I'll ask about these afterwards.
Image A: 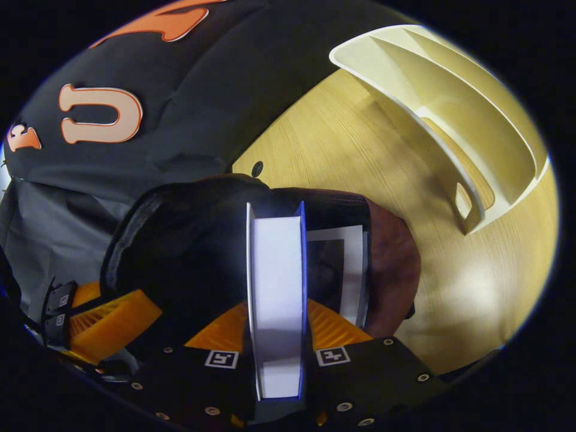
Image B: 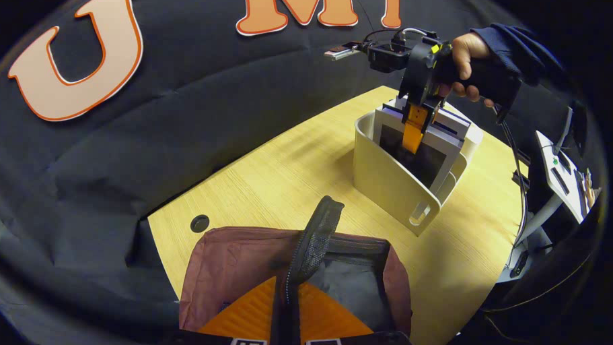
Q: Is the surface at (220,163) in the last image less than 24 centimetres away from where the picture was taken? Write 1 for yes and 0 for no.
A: 0
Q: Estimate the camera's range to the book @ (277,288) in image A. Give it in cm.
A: About 10.5 centimetres.
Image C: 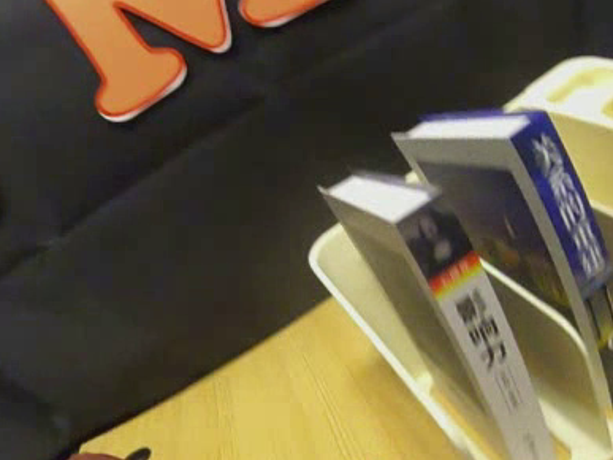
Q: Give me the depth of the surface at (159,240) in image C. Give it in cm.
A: About 64.8 centimetres.
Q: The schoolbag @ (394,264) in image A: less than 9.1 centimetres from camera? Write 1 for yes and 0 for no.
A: 0
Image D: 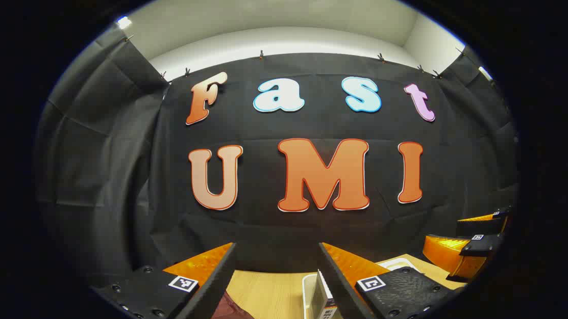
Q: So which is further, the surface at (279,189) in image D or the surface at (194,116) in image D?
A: The surface at (194,116) in image D.
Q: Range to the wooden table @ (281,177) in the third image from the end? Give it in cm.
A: About 57.5 centimetres.
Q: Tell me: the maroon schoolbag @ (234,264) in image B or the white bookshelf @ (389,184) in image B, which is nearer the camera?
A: The maroon schoolbag.
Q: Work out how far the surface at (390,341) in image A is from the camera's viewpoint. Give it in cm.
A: About 6.3 centimetres.
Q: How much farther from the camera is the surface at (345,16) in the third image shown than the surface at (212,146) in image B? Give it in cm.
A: 10.2 centimetres.
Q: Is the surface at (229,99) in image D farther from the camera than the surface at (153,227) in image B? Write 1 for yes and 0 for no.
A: 1
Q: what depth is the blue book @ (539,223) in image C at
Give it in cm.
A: About 27.3 centimetres.
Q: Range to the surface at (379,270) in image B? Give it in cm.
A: About 35.4 centimetres.
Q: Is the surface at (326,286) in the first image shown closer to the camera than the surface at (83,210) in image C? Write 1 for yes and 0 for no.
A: 1
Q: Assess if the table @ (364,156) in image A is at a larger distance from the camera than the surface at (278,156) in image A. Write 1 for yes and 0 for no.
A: 0
